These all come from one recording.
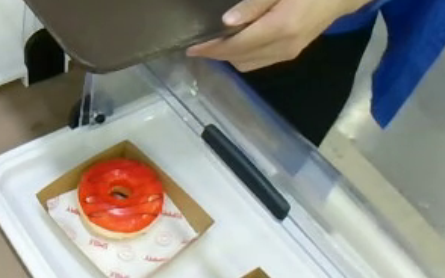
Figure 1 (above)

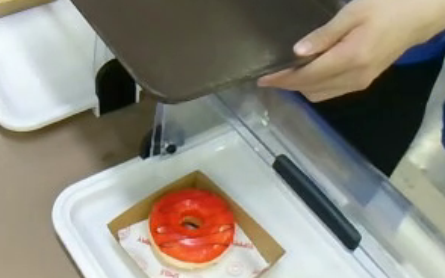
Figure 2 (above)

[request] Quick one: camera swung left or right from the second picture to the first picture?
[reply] Right.
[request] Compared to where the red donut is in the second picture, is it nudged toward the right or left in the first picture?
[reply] Left.
